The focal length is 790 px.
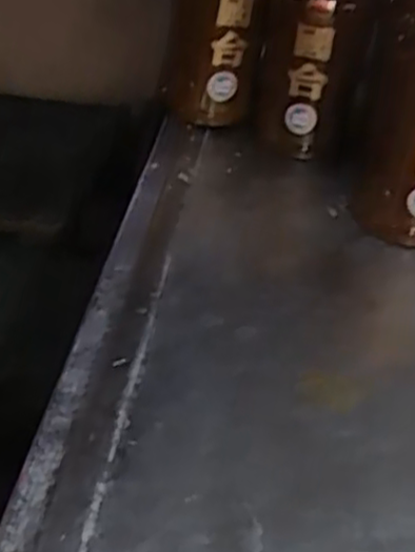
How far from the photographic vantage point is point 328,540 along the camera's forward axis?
0.401 meters

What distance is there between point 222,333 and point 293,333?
4.8 cm

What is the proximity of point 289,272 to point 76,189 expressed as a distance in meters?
1.224

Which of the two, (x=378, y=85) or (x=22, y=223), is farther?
(x=22, y=223)

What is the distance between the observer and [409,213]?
623mm

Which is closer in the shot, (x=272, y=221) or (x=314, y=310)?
(x=314, y=310)

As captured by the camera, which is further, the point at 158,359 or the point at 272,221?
the point at 272,221

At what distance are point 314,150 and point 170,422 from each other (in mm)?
348

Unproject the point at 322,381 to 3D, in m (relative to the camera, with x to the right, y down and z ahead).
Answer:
(0.073, 0.066, 0.496)

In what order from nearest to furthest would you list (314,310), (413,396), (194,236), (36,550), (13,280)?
(36,550) < (413,396) < (314,310) < (194,236) < (13,280)

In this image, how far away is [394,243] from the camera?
634mm

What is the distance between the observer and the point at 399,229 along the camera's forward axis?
631 mm

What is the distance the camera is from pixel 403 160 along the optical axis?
2.010 feet

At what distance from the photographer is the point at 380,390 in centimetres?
49.2

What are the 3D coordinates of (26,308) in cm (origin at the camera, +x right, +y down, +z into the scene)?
(-37.5, 6.8, 164.9)

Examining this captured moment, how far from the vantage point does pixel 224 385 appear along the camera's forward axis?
489mm

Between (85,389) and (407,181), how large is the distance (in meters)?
0.299

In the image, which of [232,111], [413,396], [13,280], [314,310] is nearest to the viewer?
[413,396]

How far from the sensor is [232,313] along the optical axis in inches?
21.45

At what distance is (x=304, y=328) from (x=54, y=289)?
1167 mm

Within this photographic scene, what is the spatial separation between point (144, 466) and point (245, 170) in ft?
1.099

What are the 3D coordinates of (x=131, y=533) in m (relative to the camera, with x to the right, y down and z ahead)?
(-0.039, 0.131, 0.397)

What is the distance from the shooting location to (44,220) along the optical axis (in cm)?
167.5
